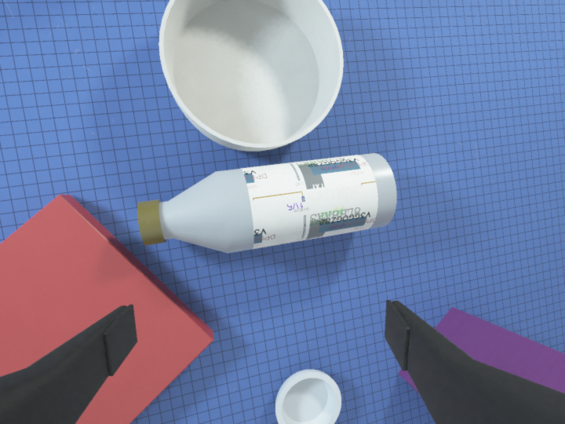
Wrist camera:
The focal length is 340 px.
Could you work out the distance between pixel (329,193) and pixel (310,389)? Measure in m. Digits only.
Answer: 0.17
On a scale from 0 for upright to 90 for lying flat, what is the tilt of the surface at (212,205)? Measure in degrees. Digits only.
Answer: 62
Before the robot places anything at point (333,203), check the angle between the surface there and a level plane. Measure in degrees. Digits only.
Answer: 8
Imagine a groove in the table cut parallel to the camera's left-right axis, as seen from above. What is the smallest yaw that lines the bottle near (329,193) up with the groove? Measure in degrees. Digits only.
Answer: 8
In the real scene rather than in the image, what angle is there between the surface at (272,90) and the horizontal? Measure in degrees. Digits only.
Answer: 0
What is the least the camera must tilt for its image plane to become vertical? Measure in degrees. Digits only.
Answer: 77
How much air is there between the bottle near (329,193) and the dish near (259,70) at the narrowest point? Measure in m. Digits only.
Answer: 0.01
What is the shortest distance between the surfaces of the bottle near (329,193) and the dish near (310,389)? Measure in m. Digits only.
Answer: 0.11
